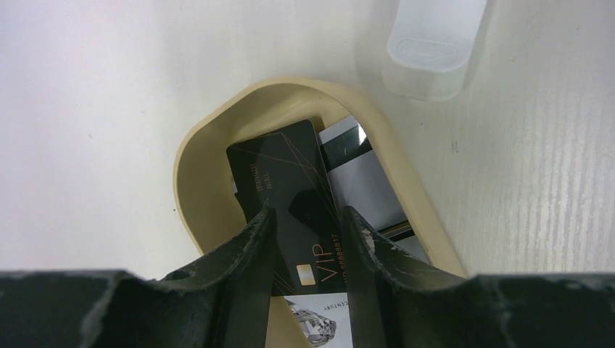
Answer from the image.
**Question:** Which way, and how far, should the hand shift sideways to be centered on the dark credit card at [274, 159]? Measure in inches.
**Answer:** Left 0.6 inches.

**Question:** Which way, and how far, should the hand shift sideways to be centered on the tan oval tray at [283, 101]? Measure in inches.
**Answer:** Left 0.5 inches.

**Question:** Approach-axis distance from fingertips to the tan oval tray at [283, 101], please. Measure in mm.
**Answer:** 40 millimetres.

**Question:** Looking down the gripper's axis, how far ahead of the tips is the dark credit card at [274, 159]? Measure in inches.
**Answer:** 0.8 inches.

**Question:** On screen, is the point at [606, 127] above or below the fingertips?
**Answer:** Above.

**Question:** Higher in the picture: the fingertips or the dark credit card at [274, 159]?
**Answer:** The dark credit card at [274, 159].

